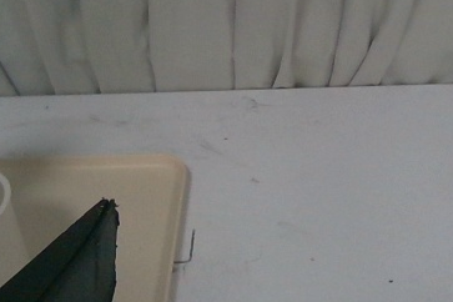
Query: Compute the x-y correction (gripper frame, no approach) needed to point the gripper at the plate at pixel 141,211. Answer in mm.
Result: Left: 119 mm; down: 259 mm
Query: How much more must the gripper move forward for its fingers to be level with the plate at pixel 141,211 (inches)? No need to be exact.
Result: 11 in
